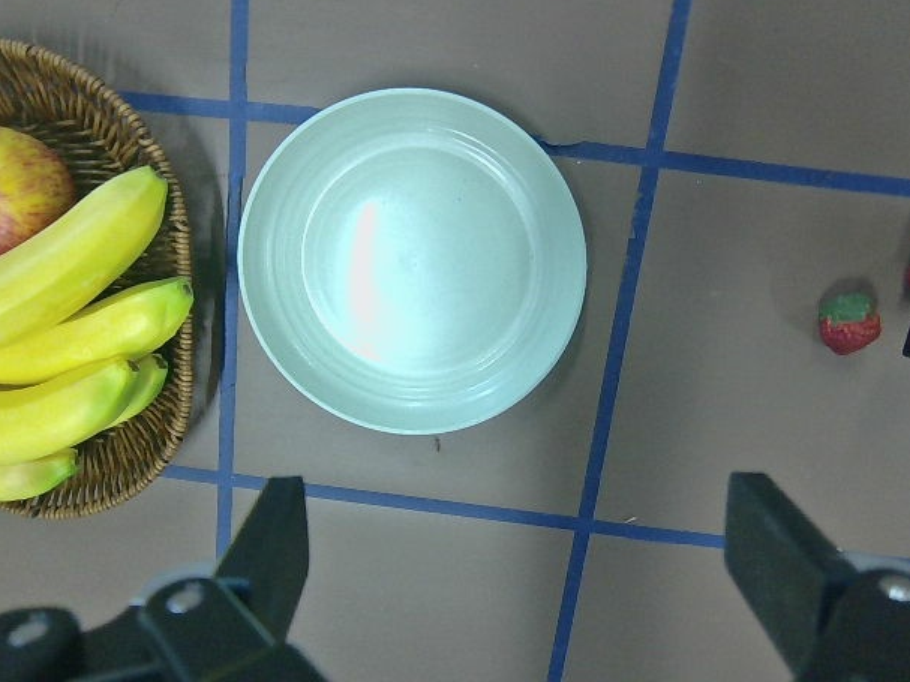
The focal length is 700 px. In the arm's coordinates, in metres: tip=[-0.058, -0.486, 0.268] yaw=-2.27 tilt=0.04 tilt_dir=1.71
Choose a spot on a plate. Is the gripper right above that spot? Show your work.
Plate: at (411, 255)
Where the gripper would land: (506, 280)
Error right in the image ≈ -0.056 m
Error up in the image ≈ 0.015 m
Image right, in the arm's axes = (cos(yaw), sin(yaw)) = (cos(-2.27), sin(-2.27)) = (-0.644, -0.765)
Image up, in the arm's axes = (-sin(yaw), cos(yaw)) = (0.765, -0.644)
Move = error right · image right + error up · image up = -0.056 · (-0.644, -0.765) + 0.015 · (0.765, -0.644) = (0.048, 0.033) m
Goal = tip + move = (-0.058, -0.486) + (0.048, 0.033) = (-0.010, -0.453) m
Distance to move = √(0.048² + 0.033²) = 0.058 m
Lined up (within 0.02 m)? 0.058 ≥ 0.02, so no
